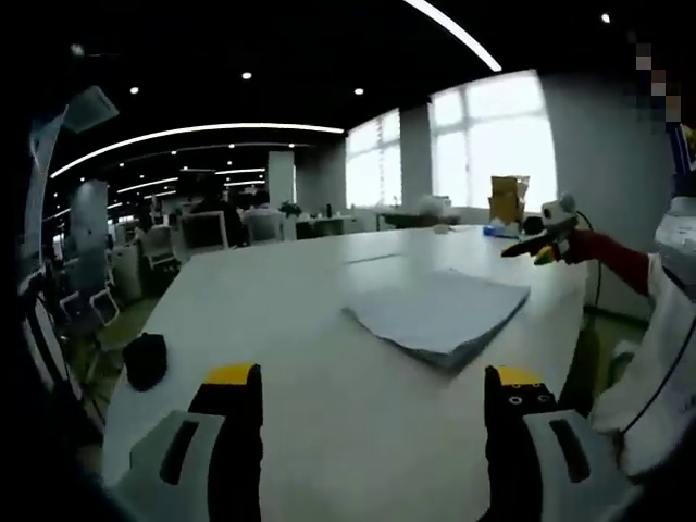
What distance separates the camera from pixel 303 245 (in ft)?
3.357

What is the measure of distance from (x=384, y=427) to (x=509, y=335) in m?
0.209

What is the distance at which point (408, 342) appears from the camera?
265 mm

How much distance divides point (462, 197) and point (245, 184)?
19.571 feet

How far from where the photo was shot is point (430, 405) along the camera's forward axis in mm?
164

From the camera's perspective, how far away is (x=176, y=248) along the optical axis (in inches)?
94.38

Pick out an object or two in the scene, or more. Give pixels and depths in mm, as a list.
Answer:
- wide white bench (326, 424): 146 mm

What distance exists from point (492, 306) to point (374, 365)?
0.787 feet

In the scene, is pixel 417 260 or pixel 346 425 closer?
pixel 346 425

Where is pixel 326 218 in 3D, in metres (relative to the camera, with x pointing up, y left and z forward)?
(0.695, 0.671, 3.585)

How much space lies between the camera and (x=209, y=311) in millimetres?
331

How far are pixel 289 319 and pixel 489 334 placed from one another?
289 mm

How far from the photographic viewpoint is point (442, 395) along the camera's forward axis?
174mm

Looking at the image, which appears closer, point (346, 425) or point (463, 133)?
point (346, 425)

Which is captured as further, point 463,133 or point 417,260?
point 463,133

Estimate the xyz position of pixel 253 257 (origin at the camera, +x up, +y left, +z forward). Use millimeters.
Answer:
(16, 428, 779)

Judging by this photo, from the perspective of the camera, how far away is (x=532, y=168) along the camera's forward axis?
6.239 ft

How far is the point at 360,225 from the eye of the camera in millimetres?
3924
